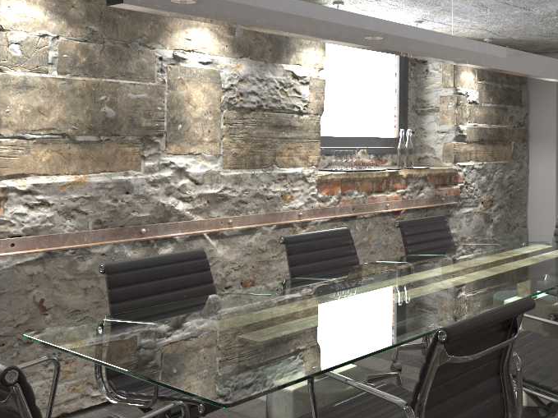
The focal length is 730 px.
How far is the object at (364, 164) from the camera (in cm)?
525.2
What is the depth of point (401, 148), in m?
5.51
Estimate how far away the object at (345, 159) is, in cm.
507.8
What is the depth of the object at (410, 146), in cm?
561.9
